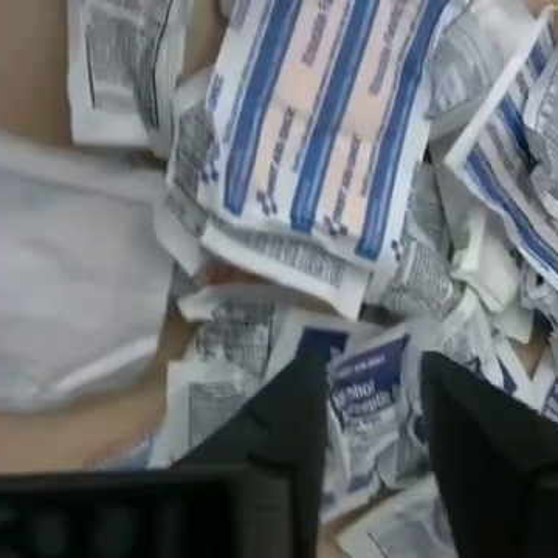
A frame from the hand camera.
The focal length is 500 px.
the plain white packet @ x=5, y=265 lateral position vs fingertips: Left by 78 millimeters.
